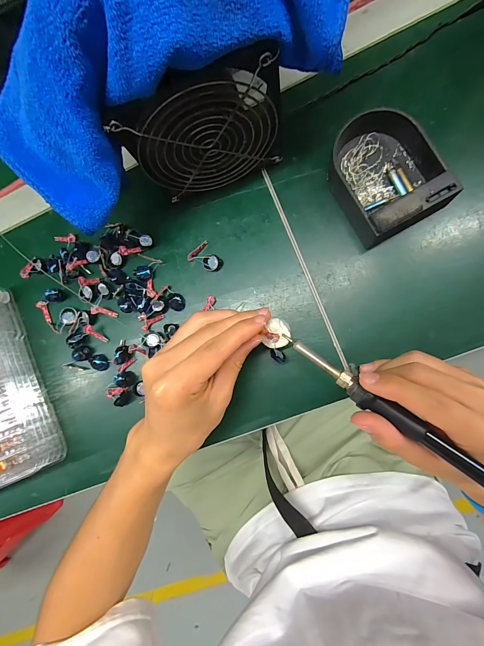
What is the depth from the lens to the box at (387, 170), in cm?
25.6
